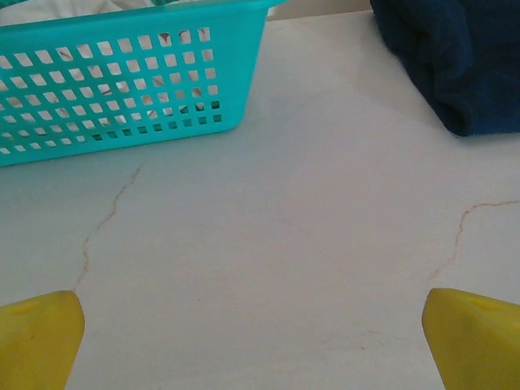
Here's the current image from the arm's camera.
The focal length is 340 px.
the navy cloth located at <451, 25> ahead of fingertips along the tool axis:
0.223 m
jaw alignment to the navy cloth located at <451, 25>:
0.158 m right, then 0.067 m up
